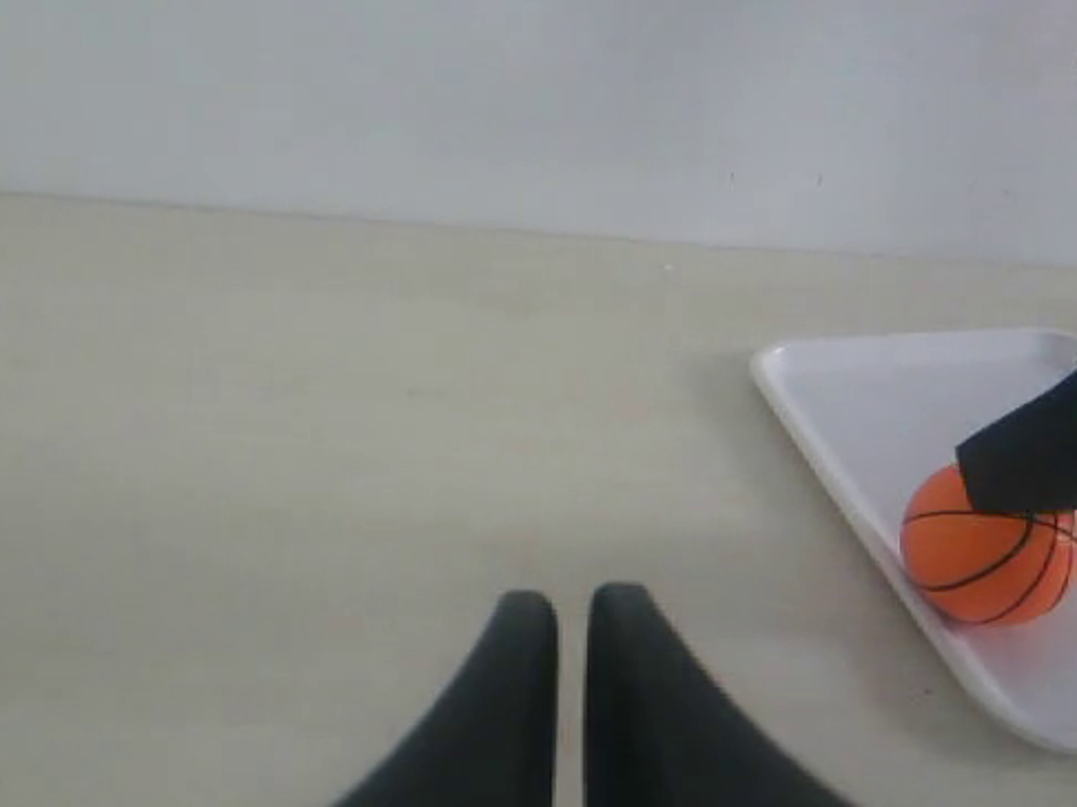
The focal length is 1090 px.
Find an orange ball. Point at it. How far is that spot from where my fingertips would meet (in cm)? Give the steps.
Where the fingertips would meet: pixel (587, 716), depth: about 12.0 cm
Orange ball: pixel (987, 568), depth: about 38.7 cm
Forward = object depth - fingertip depth = 38.7 - 12.0 = 26.7 cm
Right of the fingertips: about 14.5 cm
Down from the fingertips: about 1.9 cm
Straight-line distance = sqrt(forward^2 + right^2 + down^2) = sqrt(26.7^2 + 14.5^2 + 1.9^2) = 30.4 cm
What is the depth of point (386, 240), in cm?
67.0
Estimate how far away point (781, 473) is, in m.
0.492
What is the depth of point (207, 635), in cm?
38.6
